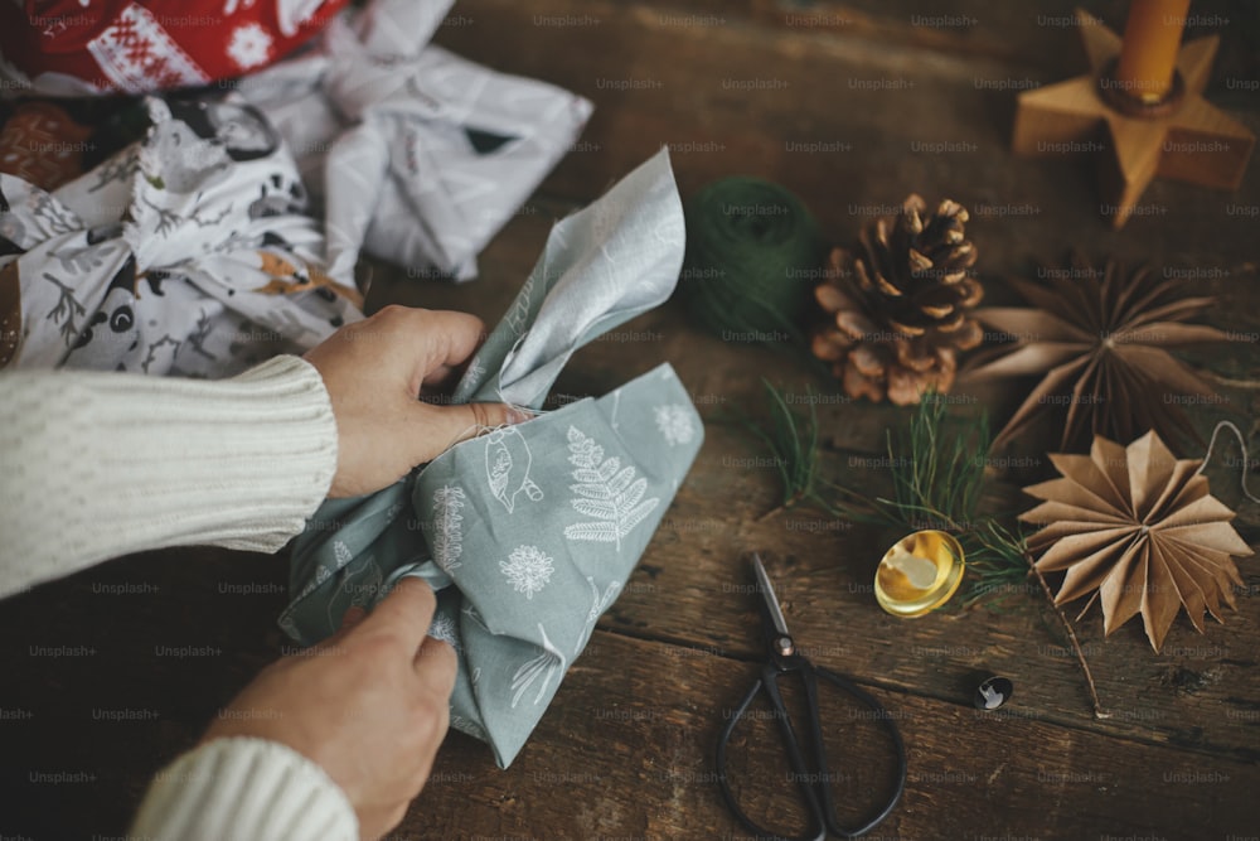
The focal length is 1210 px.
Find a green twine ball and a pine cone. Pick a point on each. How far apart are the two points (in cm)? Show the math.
Green twine ball: pixel (750, 260), depth: about 65.8 cm
Pine cone: pixel (901, 304), depth: about 64.9 cm
Offset across the image: about 8.4 cm
Depth offset = 65.8 - 64.9 = 0.9 cm
Distance = sqrt(offset across the image^2 + depth offset^2) = sqrt(8.4^2 + 0.9^2) = 8.4 cm
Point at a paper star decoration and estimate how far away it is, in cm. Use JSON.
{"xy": [1099, 352], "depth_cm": 66.0}
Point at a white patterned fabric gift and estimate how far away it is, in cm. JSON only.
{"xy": [528, 479], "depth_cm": 57.7}
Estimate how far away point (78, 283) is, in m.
0.590
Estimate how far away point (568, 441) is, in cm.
59.4
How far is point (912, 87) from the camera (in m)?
0.792
